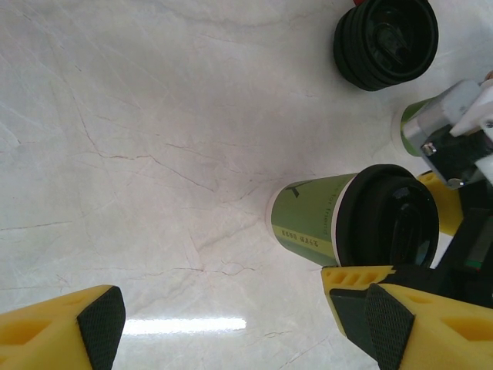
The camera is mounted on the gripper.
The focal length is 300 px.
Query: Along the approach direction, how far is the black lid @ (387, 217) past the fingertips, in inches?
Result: Approximately 3 in.
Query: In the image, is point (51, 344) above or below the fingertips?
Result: Below.
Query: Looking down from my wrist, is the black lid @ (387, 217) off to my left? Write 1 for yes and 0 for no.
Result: 0
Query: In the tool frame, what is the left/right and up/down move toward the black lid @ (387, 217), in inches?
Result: 3 in right / 1 in down.
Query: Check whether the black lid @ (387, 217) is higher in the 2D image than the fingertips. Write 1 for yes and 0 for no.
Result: 1.
